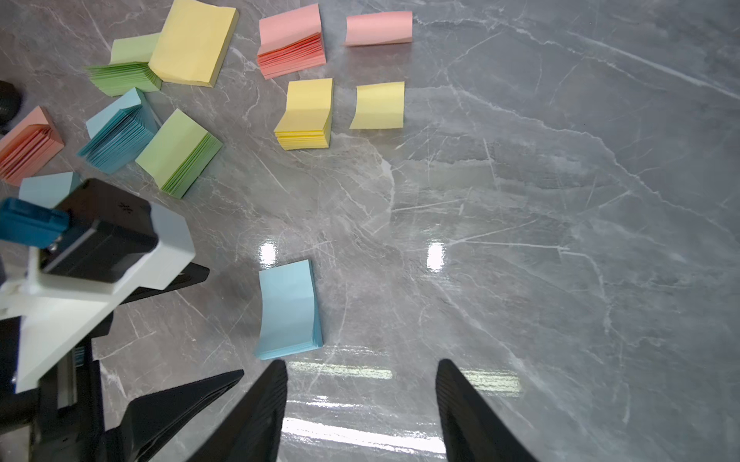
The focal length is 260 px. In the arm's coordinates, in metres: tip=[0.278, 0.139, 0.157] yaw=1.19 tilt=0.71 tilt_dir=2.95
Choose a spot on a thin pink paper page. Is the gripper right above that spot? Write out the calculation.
Thin pink paper page: pixel (379, 27)
Going straight down, the gripper lands at: (389, 323)
Offset right in the picture ≈ -0.005 m
Offset up in the picture ≈ 0.297 m
Picture right, in the arm's axes = (cos(yaw), sin(yaw)) = (cos(1.19), sin(1.19)) = (0.372, 0.928)
Picture up, in the arm's axes = (-sin(yaw), cos(yaw)) = (-0.928, 0.372)
Move = offset right × picture right + offset up × picture up = -0.005 × (0.372, 0.928) + 0.297 × (-0.928, 0.372) = (-0.277, 0.106) m
New position = tip + move = (0.278, 0.139) + (-0.277, 0.106) = (0.001, 0.245) m
Length of the move = √((-0.277)² + 0.106²) = 0.297 m
Lined up (within 0.02 m)? 0.297 ≥ 0.02, so no
